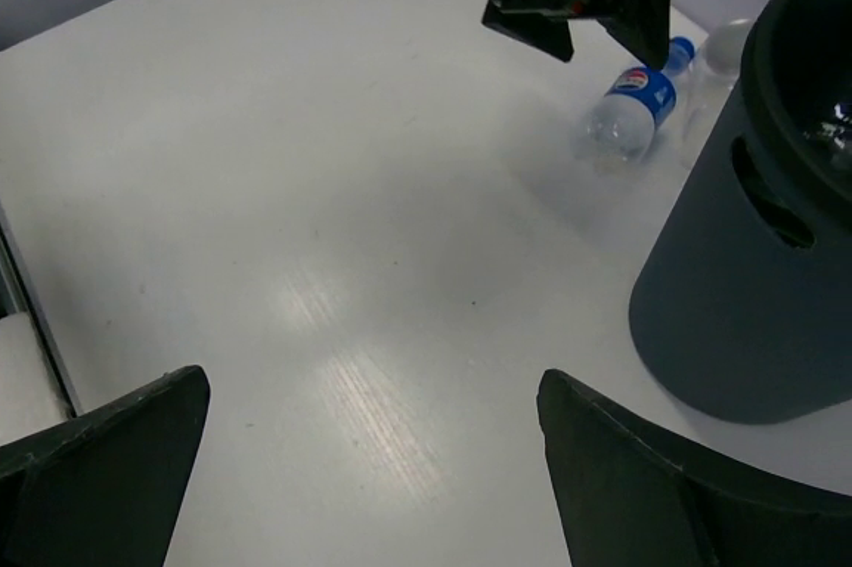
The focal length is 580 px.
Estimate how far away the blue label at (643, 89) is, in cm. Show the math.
Physical span: about 5.2 cm
Opposite edges: (623, 75), (672, 109)
Span in the image = sqrt((672 - 623)^2 + (109 - 75)^2) = 60 px
Distance = focal length * physical span / span in the image = 580 * 5.2 / 60 = 50.3 cm
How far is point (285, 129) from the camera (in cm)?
57.4
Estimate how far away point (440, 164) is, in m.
0.542
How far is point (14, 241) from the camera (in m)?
0.538
